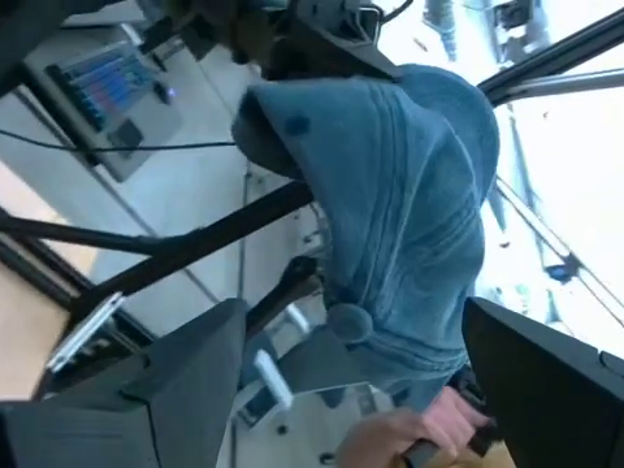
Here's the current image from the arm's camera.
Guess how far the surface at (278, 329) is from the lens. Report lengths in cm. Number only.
236.1
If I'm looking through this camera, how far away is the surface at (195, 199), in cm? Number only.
352.9
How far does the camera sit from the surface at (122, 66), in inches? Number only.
47.9
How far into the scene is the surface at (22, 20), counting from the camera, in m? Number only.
0.538
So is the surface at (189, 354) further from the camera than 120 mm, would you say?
No
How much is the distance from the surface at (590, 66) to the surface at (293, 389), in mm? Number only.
1499
